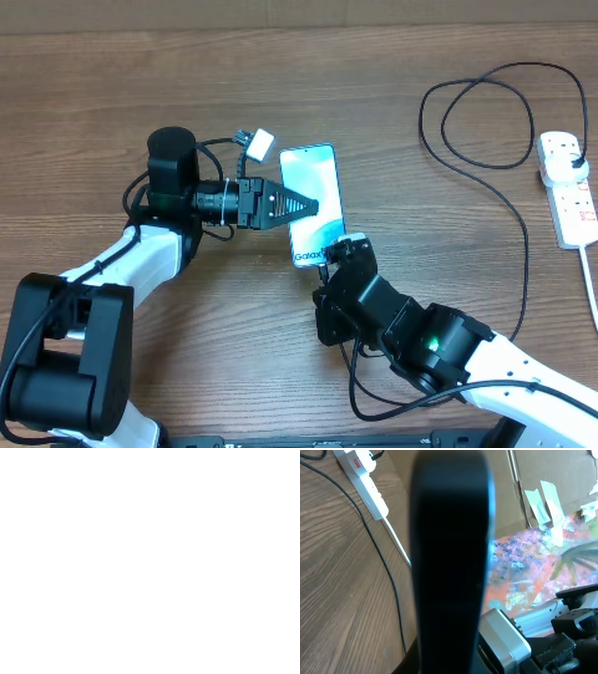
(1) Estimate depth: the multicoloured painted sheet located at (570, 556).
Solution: It's about 100.2 cm away.
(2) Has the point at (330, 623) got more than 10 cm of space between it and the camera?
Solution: yes
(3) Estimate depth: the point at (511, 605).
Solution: That's 116.5 cm.
